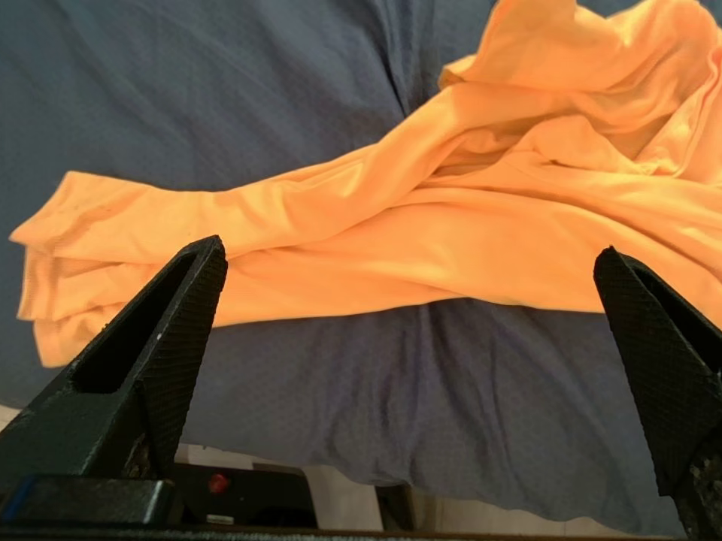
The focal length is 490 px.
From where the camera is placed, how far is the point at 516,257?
287 mm

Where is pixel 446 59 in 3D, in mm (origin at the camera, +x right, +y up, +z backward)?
(61, 150, -342)

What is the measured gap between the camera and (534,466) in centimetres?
29.3

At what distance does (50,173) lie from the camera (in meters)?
0.397

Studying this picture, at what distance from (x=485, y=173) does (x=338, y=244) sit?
10.2 cm

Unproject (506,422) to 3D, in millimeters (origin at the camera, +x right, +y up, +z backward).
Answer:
(90, -95, -297)

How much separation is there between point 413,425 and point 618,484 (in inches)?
4.93

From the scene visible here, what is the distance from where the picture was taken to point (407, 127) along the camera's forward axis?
0.283m

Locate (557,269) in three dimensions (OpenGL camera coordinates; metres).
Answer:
(0.118, 0.001, -0.286)

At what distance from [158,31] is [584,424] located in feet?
1.406

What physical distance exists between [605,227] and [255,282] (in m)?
0.223

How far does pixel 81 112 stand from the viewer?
399 mm

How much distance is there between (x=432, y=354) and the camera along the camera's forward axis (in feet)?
1.002

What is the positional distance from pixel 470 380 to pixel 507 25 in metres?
0.203

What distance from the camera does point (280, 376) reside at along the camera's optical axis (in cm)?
33.8

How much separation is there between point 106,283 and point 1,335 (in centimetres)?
11.0

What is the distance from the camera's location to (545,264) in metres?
0.286

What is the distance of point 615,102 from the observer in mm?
300
